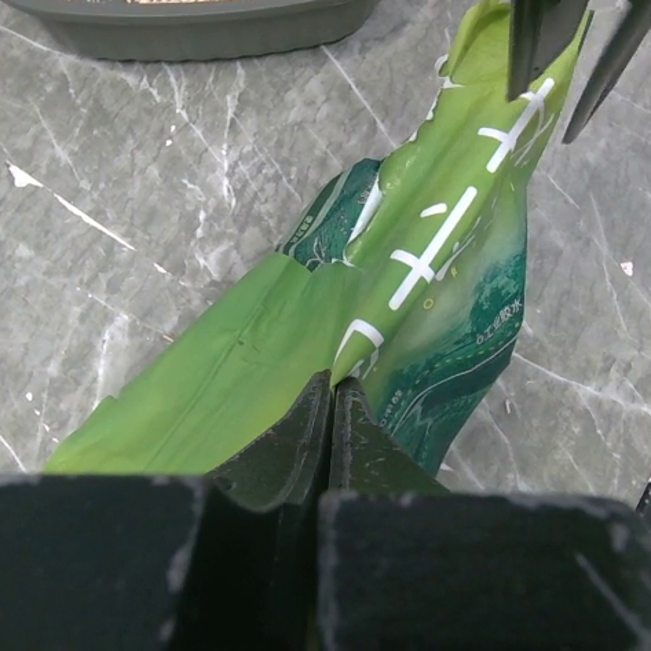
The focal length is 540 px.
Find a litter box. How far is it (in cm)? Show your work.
Pixel: (97, 24)
Edge pixels: (46, 26), (358, 26)
Apparent size = 358 - 46 = 312 px
Physical size ≈ 19.0 cm
Distance = focal length · physical size / apparent size = 540 · 19.0 / 312 = 32.9 cm
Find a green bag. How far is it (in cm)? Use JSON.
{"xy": [394, 286], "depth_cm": 15.6}
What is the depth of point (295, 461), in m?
0.09
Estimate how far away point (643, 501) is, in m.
0.31
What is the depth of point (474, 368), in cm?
20.7
